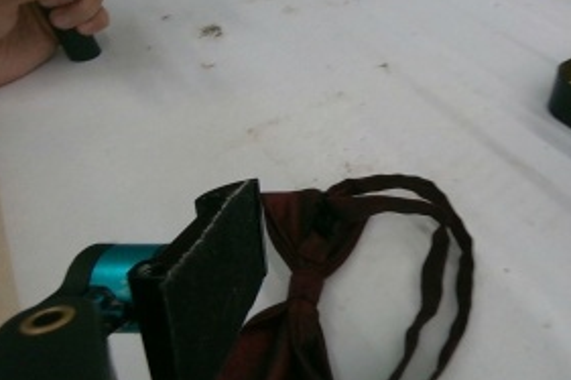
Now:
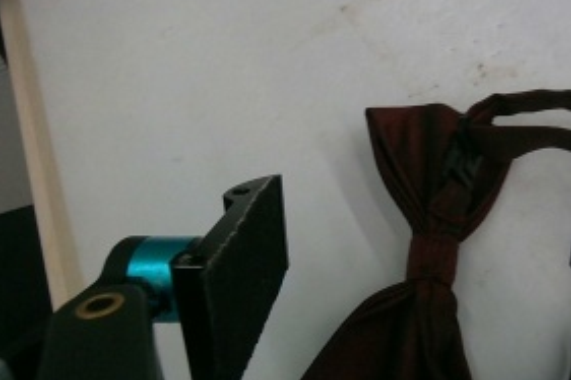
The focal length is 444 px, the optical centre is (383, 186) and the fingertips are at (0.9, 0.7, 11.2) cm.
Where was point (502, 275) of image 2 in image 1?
[358, 302]
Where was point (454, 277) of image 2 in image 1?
[318, 299]
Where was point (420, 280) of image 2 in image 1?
[292, 299]
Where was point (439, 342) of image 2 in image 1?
[304, 338]
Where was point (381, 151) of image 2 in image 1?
[269, 221]
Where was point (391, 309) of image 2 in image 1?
[272, 319]
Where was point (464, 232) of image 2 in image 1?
[327, 271]
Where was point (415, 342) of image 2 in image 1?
[287, 339]
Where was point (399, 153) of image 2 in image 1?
[282, 222]
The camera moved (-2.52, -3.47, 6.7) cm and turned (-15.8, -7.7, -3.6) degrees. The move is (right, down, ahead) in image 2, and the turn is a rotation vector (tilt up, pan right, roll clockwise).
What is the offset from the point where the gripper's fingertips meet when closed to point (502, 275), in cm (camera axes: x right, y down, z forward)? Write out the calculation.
Match in image 1: (358, 302)
Lens distortion: small
Without the rotation = (358, 302) rotated by (15.8, 7.7, 3.6) degrees = (415, 177)
Shift in y = 177 - 275 = -98 px
Pixels from centre = 177 - 186 = -9 px
Depth = (focal length * move down - pixels from centre * move ahead) / shift = (444 * (-3.47) - (-9) * 6.7) / (-98) = (-1540.68 - (-60.3)) / (-98) = -1480.38 / (-98) = 15.1 cm
Right of the camera = (x - centre x) * depth / focal length = (502 - 383) * 15.1 / 444 = 4.0 cm
Down from the camera = (y - centre y) * depth / focal length = (275 - 186) * 15.1 / 444 = 3.0 cm
From the fingertips = (right, down, depth) - fingertips = (4.0, 3.0, 15.1) - (0.9, 0.7, 11.2) = (3.1, 2.3, 3.9) cm
Between the fingers? no
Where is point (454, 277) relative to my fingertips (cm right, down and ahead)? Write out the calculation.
Match in image 1: (318, 299)
Lens distortion: small
Without the rotation = (318, 299) rotated by (15.8, 7.7, 3.6) degrees = (377, 171)
Shift in y = 171 - 277 = -106 px
Pixels from centre = 171 - 186 = -15 px
Depth = (focal length * move down - pixels from centre * move ahead) / shift = (444 * (-3.47) - (-15) * 6.7) / (-106) = (-1540.68 - (-100.5)) / (-106) = -1440.18 / (-106) = 13.6 cm
Right of the camera = (x - centre x) * depth / focal length = (454 - 383) * 13.6 / 444 = 2.2 cm
Down from the camera = (y - centre y) * depth / focal length = (277 - 186) * 13.6 / 444 = 2.8 cm
From the fingertips = (right, down, depth) - fingertips = (2.2, 2.8, 13.6) - (0.9, 0.7, 11.2) = (1.3, 2.1, 2.4) cm
Between the fingers? no
